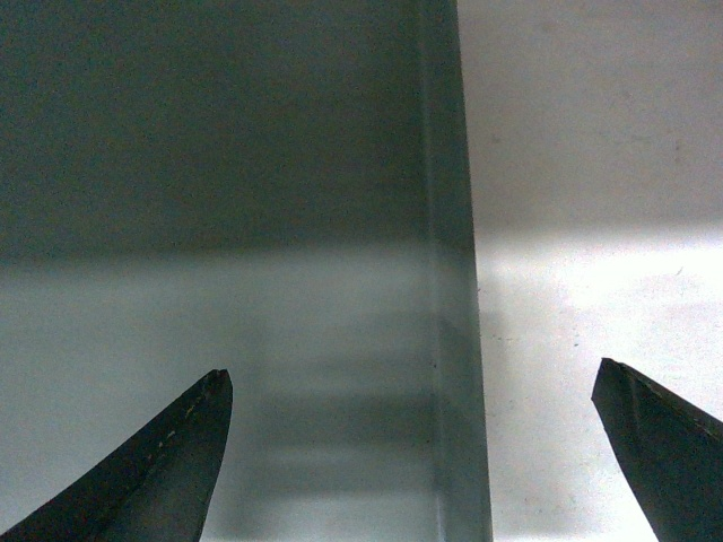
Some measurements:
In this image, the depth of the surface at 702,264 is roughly 122 millimetres.
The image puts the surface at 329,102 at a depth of 140 millimetres.
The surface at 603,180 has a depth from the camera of 134 millimetres.
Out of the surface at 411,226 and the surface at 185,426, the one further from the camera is the surface at 411,226.
